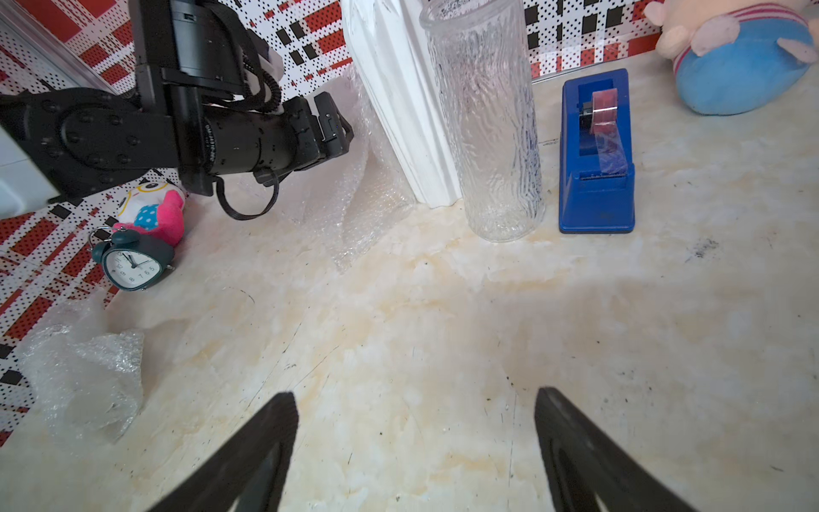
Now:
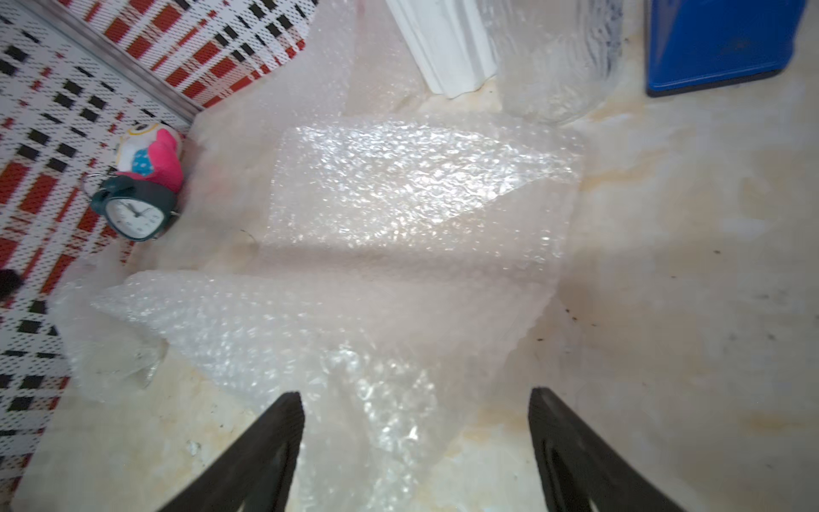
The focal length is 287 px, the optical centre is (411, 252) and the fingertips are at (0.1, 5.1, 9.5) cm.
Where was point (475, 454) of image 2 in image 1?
[438, 491]
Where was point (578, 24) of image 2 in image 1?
[517, 178]
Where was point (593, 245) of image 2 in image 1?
[525, 330]
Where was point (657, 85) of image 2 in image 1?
[565, 227]
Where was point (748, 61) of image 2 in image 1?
[613, 223]
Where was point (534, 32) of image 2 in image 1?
[488, 178]
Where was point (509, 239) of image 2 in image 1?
[467, 320]
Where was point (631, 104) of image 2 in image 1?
[550, 235]
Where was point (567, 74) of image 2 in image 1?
[510, 209]
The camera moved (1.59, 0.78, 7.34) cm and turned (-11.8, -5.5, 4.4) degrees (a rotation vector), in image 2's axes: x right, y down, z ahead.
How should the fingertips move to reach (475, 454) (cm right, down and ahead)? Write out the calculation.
Same point in image 1: (438, 491)
Lens distortion: small, but non-square pixels can throw off triangulation
Estimated depth ≈ 16.6 cm
Right of the camera ≈ 3.7 cm
Down from the camera ≈ 11.0 cm
From the fingertips = (right, down, depth) - fingertips = (3.7, 11.0, 16.6) - (0.1, 5.1, 9.5) = (3.6, 5.9, 7.1) cm
If I closed now, would that point be between the fingertips? no
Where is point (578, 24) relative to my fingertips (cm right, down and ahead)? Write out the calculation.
Same point in image 1: (517, 178)
Lens distortion: small, but non-square pixels can throw off triangulation
Estimated depth ≈ 16.4 cm
Right of the camera ≈ 9.6 cm
Down from the camera ≈ -12.2 cm
From the fingertips = (right, down, depth) - fingertips = (9.6, -12.2, 16.4) - (0.1, 5.1, 9.5) = (9.5, -17.3, 6.9) cm
If I closed now, would that point be between the fingertips? no
